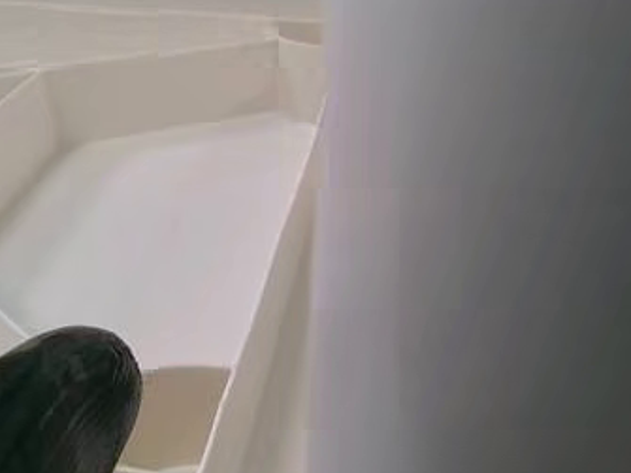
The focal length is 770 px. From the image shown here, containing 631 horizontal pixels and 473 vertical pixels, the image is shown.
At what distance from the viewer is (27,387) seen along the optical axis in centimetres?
7.4

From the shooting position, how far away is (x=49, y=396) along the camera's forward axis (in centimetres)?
7.5

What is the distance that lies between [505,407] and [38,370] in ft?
0.156

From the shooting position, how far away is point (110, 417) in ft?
0.270

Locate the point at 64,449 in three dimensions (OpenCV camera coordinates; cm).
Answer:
(-2.4, 2.1, 7.2)

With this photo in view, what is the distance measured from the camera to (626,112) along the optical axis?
4.7 cm

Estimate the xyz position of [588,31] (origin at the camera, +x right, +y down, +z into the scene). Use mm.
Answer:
(15, -11, 44)

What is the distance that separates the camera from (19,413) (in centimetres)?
7.0

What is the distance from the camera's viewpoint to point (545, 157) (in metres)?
0.047

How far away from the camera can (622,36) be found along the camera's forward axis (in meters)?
0.045

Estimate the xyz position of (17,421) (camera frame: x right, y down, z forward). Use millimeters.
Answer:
(-28, 17, 69)

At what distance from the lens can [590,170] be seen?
1.90 inches

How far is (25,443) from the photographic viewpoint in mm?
68
